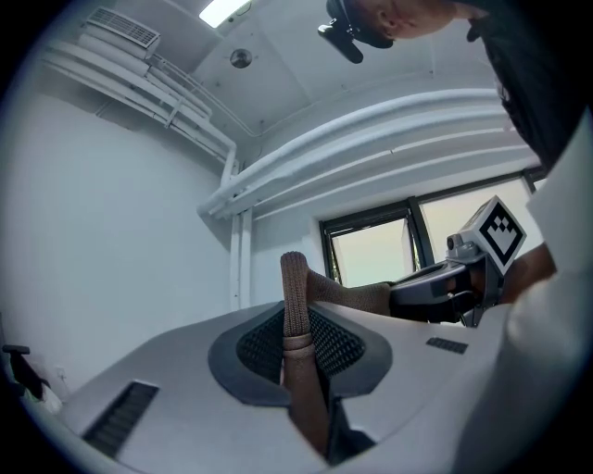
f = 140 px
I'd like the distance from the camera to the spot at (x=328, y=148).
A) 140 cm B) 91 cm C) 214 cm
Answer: B
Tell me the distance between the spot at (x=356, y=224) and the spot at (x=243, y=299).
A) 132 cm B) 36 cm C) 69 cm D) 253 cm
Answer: A
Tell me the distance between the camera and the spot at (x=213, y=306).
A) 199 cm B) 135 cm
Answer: B
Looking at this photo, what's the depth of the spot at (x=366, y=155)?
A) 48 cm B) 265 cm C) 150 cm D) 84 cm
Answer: D
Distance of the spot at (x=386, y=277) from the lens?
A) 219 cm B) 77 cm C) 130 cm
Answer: C
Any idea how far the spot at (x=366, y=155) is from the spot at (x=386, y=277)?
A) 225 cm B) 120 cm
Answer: B
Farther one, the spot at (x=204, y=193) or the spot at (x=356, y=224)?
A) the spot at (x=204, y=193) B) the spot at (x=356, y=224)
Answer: A
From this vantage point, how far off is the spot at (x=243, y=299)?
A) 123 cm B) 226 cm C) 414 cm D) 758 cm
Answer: A
